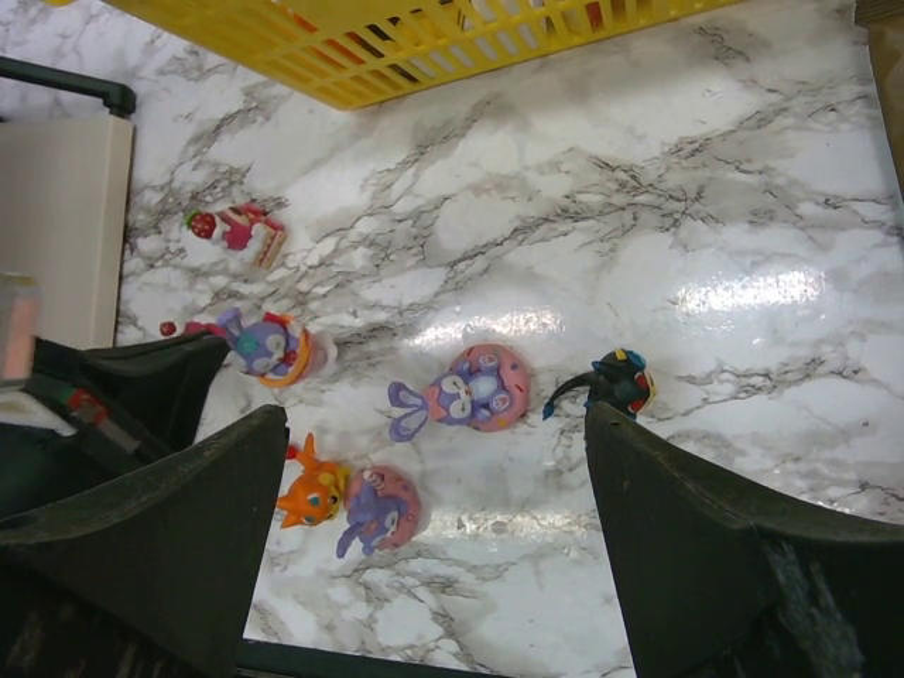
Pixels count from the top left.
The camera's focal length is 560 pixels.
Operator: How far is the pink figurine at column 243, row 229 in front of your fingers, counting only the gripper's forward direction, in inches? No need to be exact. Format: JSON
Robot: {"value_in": 11}
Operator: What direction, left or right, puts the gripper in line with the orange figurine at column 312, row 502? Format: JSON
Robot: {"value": "left"}
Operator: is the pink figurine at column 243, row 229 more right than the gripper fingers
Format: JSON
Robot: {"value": false}
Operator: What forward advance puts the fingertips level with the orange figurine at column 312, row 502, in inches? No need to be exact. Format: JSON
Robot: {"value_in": 3}
